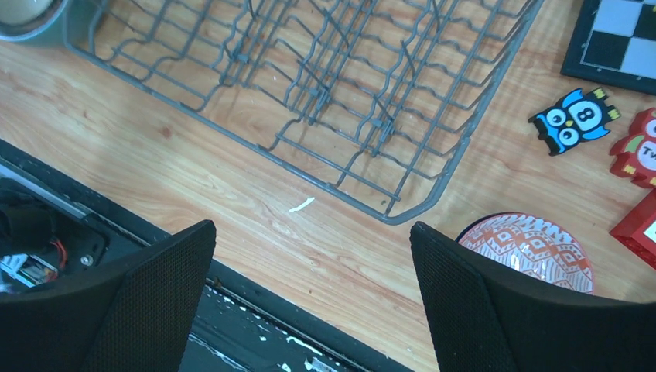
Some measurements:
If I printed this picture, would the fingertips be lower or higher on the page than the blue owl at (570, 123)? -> The fingertips are lower in the picture.
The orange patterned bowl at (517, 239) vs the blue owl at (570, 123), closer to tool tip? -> I'd say the orange patterned bowl.
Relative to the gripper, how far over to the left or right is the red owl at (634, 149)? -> Maybe 31.2 centimeters to the right.
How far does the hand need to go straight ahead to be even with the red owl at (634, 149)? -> The red owl at (634, 149): 15.7 centimeters.
